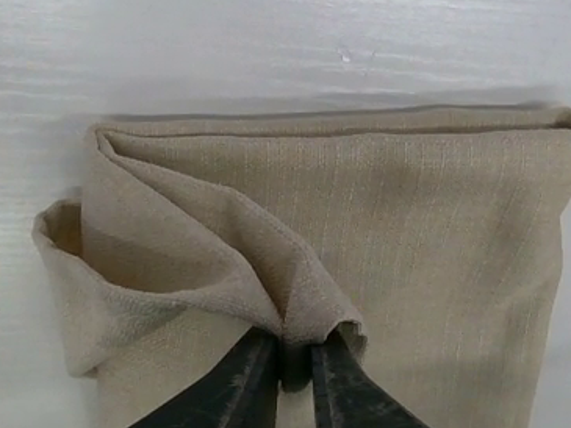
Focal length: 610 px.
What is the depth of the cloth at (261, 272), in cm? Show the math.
True size ≈ 17.5 cm
Opposite edges: (49, 272), (559, 272)
Size in the image = 559 − 49 = 510 px
Depth = focal length × true size / size in the image = 610 × 17.5 / 510 = 20.9 cm
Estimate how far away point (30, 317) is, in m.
0.20
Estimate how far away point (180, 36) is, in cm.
16.8
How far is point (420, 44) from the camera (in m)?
0.19
